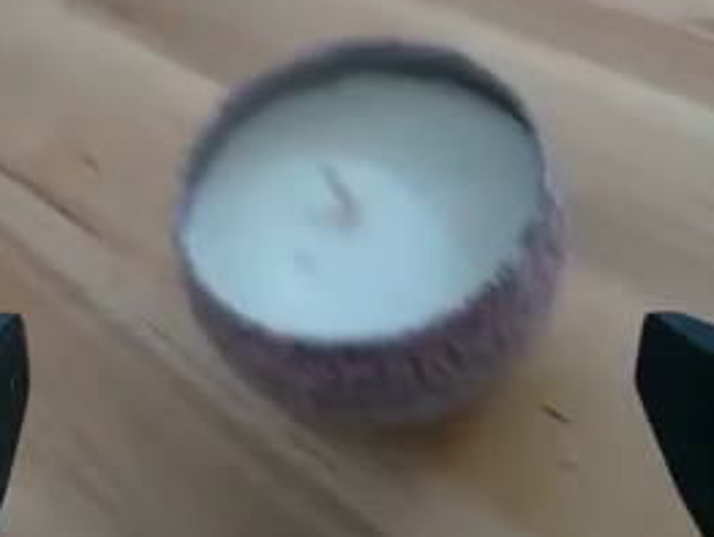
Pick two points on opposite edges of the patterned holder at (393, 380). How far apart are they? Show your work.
Physical size ~ 6.5 cm
Edges: (369, 42), (369, 423)
Size in the image = 423 - 42 = 381 px
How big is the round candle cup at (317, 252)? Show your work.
Physical size ~ 5.8 cm
Edges: (189, 296), (548, 176)
Size in the image = sqrt((548 - 189)**2 + (296 - 176)**2) = 379 px
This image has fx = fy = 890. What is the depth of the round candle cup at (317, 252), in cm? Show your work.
Depth = focal length * physical size / size in the image = 890 * 5.8 / 379 = 13.6 cm
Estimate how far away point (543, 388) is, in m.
0.15
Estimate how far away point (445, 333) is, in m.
0.12
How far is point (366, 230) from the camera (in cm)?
13.8
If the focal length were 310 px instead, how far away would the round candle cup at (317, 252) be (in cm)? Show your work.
Depth = focal length * physical size / size in the image = 310 * 5.8 / 379 = 4.7 cm
